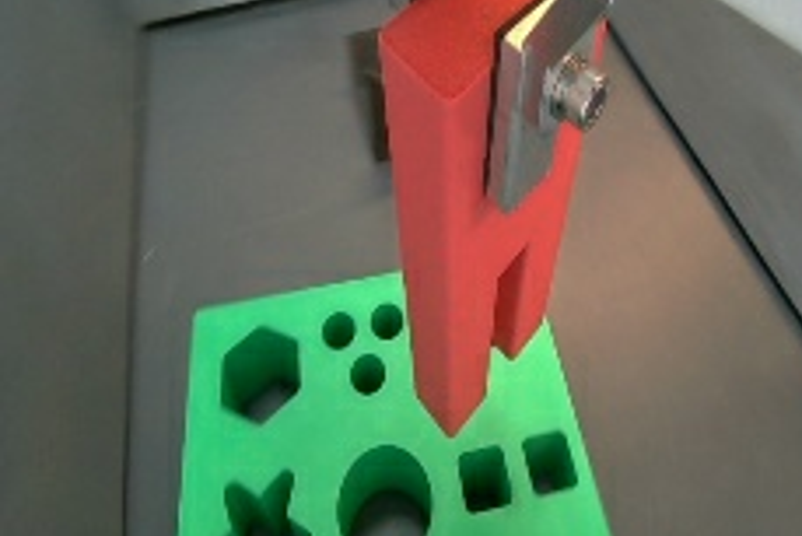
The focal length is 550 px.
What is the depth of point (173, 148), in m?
0.509
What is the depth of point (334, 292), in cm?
37.2
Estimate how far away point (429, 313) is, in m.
0.172
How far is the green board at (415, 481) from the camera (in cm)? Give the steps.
Actual size ≈ 23.0 cm
Edges: (183, 481), (590, 481)
Apparent size = 590 - 183 = 407 px
Depth = focal length · actual size / apparent size = 550 · 23.0 / 407 = 31.1 cm
